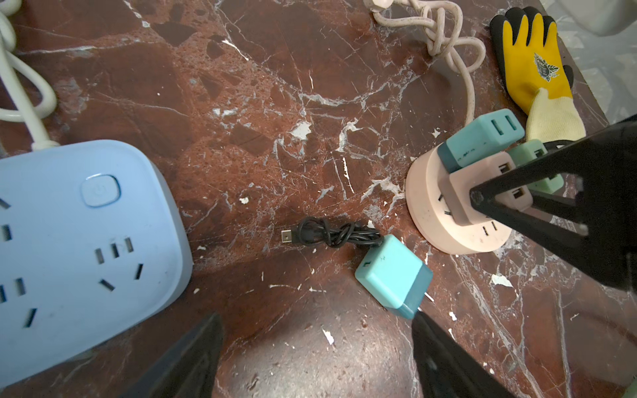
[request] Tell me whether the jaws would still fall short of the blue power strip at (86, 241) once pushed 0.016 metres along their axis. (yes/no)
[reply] Yes
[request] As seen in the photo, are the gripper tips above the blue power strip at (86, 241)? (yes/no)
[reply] No
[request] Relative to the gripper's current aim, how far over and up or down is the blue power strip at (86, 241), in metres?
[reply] left: 0.115, then up: 0.019
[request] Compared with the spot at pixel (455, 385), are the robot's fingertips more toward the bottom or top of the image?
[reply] Top
